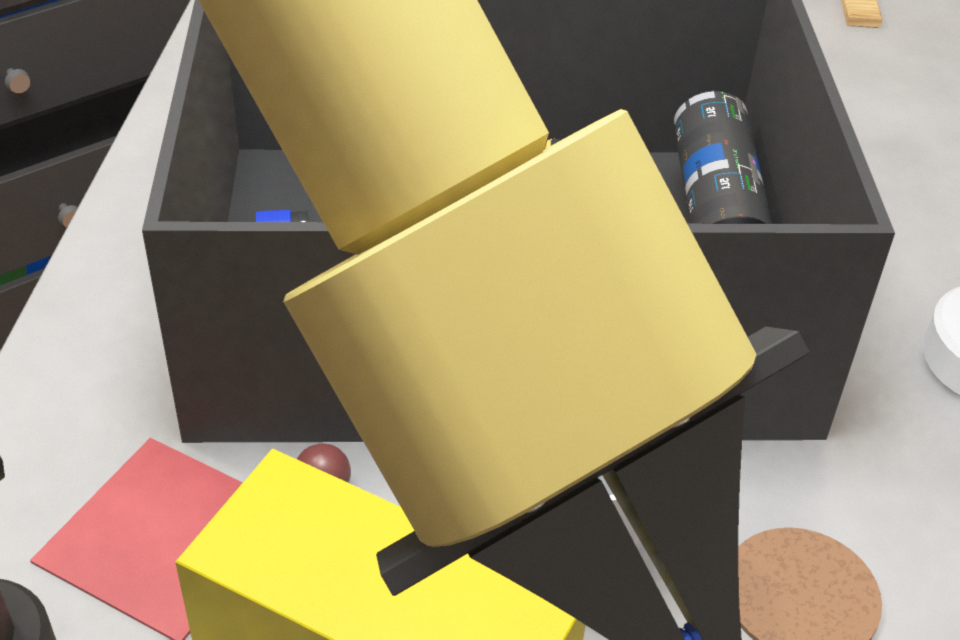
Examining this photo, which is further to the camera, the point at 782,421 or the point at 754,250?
the point at 782,421

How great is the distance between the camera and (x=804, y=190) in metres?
0.849

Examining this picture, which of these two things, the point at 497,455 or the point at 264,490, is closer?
the point at 497,455

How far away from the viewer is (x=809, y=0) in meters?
1.210

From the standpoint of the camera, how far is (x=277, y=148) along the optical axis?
101.6cm

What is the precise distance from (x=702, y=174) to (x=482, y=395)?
0.663m

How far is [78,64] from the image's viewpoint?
1573mm

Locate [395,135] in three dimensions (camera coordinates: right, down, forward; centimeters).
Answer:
(-1.6, -3.6, 25.4)

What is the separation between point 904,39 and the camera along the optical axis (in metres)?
1.168

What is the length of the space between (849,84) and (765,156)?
21.7cm

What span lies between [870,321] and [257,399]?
421 mm

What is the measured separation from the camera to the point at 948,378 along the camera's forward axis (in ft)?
2.803

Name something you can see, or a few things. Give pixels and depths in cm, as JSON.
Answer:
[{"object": "can", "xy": [719, 161], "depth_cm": 89.0}]

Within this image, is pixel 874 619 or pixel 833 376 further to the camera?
pixel 833 376

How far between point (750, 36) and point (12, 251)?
3.213ft

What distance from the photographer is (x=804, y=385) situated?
0.791m

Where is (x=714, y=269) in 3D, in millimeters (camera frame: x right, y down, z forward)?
(128, -28, 722)

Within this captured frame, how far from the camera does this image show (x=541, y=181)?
0.254 m
